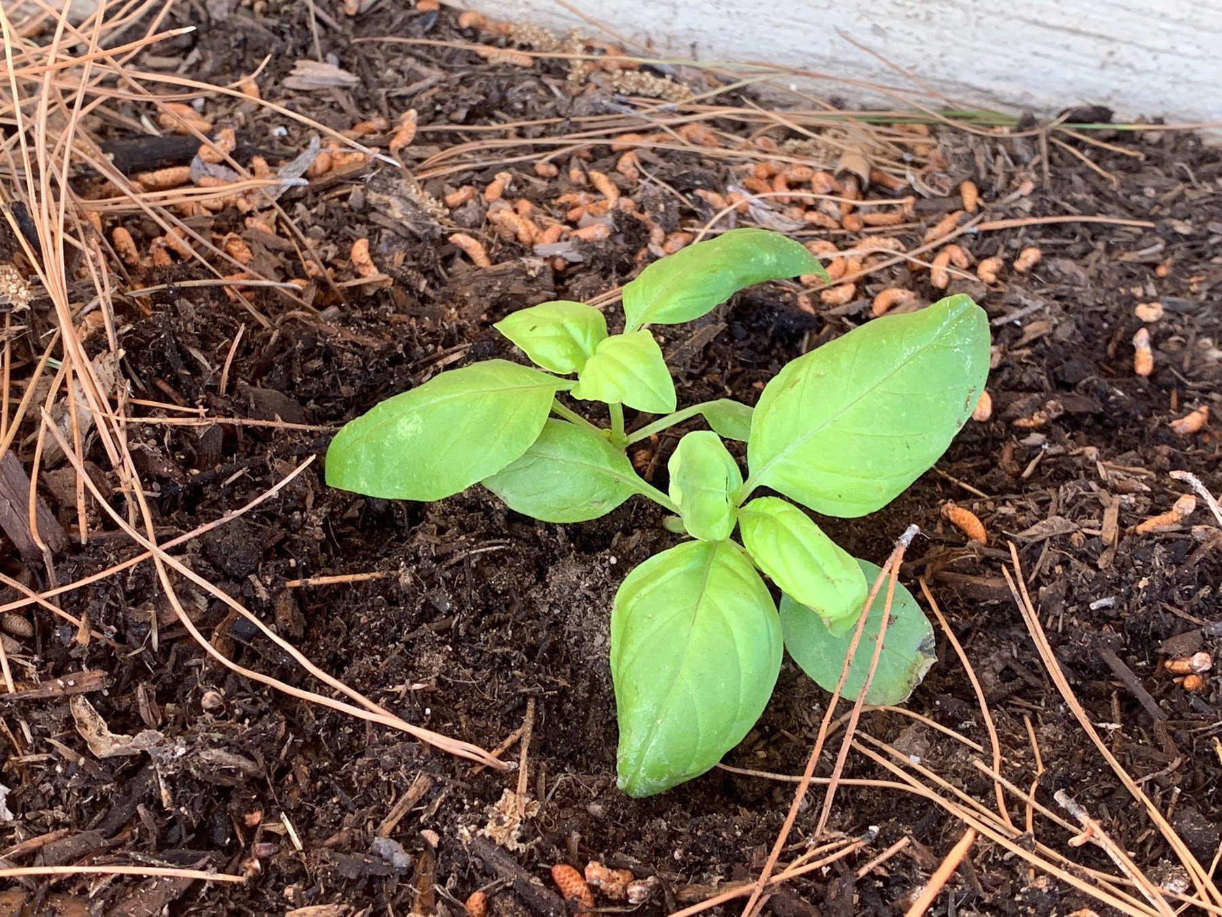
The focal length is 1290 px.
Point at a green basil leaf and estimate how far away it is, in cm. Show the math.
Pixel: (690, 661)
Endpoints: (658, 791), (719, 542)
Apparent size = √((719 − 658)² + (791 − 542)²) = 256 px
Real size ≈ 5.1 cm
Distance = focal length × real size / apparent size = 1290 × 5.1 / 256 = 25.7 cm
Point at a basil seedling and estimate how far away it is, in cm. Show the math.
Pixel: (708, 576)
Endpoints: (346, 424), (893, 498)
Apparent size = √((893 − 346)² + (498 − 424)²) = 552 px
Real size ≈ 11.4 cm
Distance = focal length × real size / apparent size = 1290 × 11.4 / 552 = 26.6 cm
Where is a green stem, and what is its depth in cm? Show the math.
Pixel: (666, 422)
Endpoints: (628, 440), (711, 403)
Apparent size = √((711 − 628)² + (440 − 403)²) = 91 px
Real size ≈ 2.1 cm
Distance = focal length × real size / apparent size = 1290 × 2.1 / 91 = 29.8 cm
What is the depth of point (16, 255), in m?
0.307
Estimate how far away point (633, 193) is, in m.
0.384
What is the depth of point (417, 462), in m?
0.270
